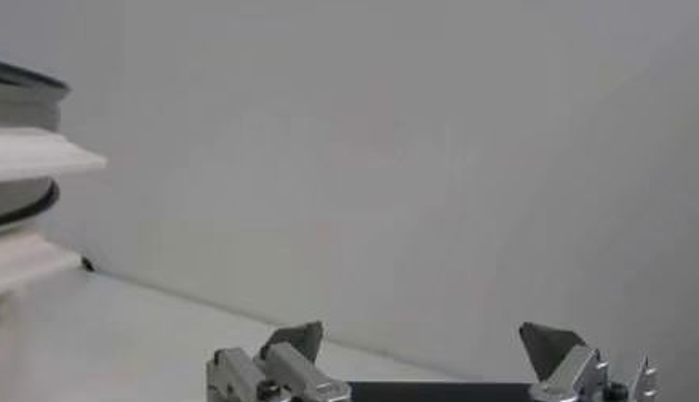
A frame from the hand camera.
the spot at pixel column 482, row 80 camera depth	521 millimeters
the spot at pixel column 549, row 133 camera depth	514 millimeters
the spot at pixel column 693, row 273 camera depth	503 millimeters
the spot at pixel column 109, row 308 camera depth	558 millimeters
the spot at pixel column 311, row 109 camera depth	561 millimeters
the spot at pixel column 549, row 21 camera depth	501 millimeters
